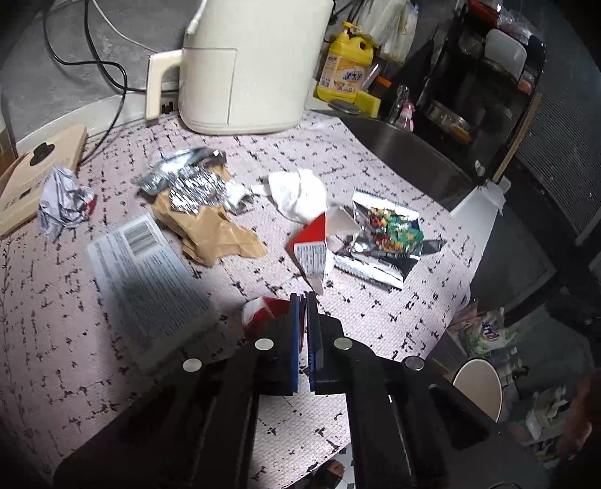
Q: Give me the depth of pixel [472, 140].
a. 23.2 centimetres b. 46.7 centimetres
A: b
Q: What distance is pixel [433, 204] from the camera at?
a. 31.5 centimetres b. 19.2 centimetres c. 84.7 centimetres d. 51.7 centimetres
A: a
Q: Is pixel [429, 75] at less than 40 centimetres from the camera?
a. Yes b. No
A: b
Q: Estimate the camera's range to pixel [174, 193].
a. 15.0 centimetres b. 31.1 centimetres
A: a
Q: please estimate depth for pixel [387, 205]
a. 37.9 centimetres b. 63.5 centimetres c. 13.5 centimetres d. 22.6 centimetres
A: d
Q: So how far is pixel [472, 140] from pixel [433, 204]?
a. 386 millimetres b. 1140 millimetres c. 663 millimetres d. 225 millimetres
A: a
